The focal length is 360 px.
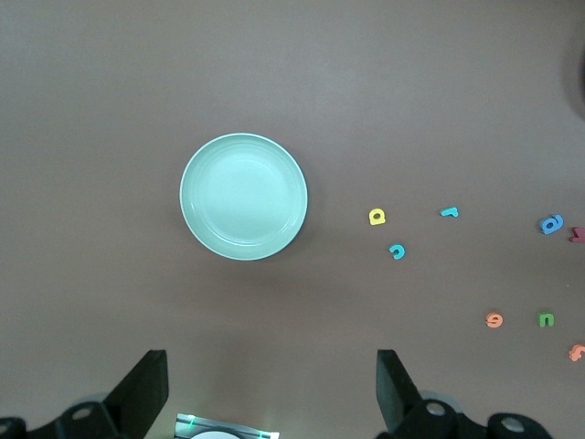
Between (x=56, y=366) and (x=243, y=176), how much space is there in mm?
505

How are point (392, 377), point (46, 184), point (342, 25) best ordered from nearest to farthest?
point (392, 377) < point (342, 25) < point (46, 184)

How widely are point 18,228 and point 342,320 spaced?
57.4cm

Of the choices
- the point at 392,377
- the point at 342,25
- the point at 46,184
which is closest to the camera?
the point at 392,377

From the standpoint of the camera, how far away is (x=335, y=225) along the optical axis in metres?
0.580

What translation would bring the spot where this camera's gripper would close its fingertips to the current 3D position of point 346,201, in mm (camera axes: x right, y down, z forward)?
(93, -97, 407)

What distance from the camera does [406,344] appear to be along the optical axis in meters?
0.626

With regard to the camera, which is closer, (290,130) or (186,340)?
(290,130)

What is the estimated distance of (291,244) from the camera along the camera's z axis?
589 mm

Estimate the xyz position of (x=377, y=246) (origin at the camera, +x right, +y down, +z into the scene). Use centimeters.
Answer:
(13.5, 3.8, 58.7)

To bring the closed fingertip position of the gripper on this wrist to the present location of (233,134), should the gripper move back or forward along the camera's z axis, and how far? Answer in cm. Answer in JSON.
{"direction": "forward", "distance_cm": 36.2}

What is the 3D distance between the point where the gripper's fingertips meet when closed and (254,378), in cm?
53.6

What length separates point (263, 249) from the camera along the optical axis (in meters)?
0.573

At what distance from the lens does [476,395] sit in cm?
64.5

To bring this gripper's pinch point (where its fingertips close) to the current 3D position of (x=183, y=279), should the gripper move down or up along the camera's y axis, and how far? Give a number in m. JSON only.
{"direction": "down", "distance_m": 0.034}

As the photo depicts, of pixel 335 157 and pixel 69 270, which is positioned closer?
pixel 335 157

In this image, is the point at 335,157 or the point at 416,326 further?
the point at 416,326

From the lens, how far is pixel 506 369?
0.632 metres

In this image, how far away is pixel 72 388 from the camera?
66.2 cm

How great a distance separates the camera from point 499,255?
23.05 inches

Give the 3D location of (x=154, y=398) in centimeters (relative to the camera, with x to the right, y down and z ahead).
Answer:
(-5.5, 6.8, 13.7)

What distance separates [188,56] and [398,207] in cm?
39.9

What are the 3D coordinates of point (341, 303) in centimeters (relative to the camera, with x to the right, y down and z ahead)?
(7.9, 13.7, 61.1)

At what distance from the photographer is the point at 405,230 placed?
1.901ft

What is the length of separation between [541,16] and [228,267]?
1.981ft

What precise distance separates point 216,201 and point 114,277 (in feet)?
0.755

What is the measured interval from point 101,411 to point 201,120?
1.643 feet
